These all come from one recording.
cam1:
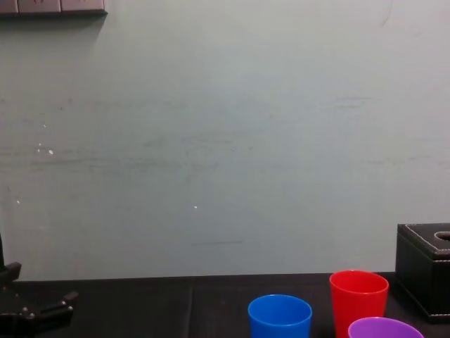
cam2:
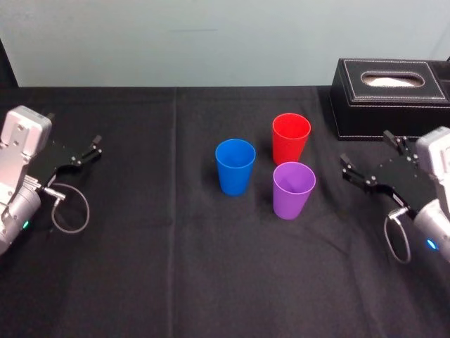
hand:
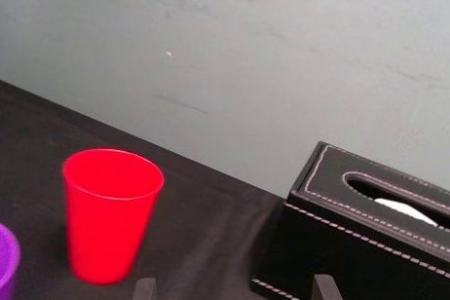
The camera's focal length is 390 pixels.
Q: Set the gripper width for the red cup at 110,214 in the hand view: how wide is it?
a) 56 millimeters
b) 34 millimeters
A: a
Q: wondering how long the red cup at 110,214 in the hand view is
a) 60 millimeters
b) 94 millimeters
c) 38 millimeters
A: b
